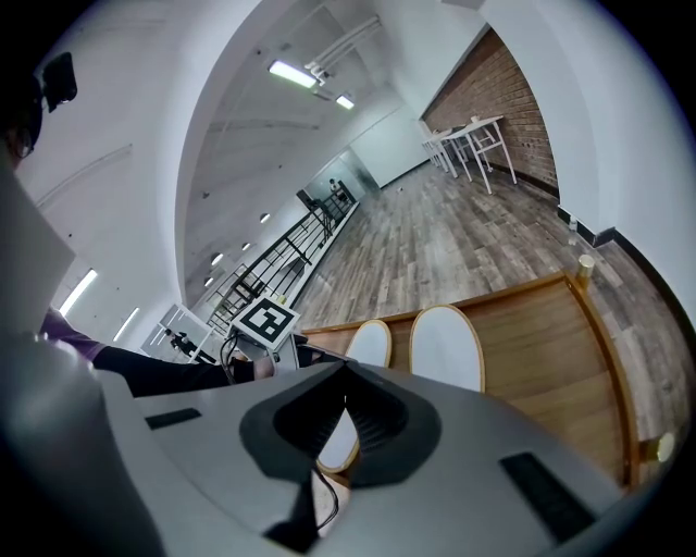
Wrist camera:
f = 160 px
(1) From the camera, how far is the spot at (480,271) in mm?
Solution: 957 millimeters
(2) From the camera, how far is the spot at (271,336) in mm?
Solution: 181 millimeters
(3) From the camera, how far is the spot at (457,281) in mm?
Solution: 1043 millimeters
(4) From the camera, how far is the spot at (260,157) in mm?
Solution: 3447 millimeters
(5) From the camera, how far is the spot at (350,238) in mm?
Solution: 3503 millimeters
(6) From the camera, how far is the spot at (485,270) in mm?
Solution: 927 millimeters
(7) What's the z-distance of the spot at (298,299) from the camera in mm?
Solution: 2914 millimeters
